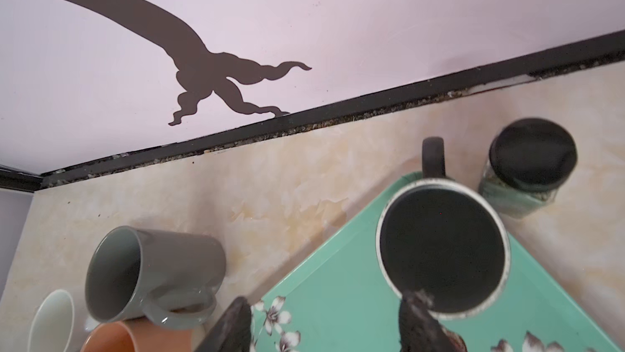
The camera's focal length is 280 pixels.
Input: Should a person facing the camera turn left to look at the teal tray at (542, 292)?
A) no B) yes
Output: B) yes
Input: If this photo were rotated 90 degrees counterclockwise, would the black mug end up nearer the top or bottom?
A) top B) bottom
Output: A) top
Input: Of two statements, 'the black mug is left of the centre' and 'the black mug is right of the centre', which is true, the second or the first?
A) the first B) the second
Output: B) the second
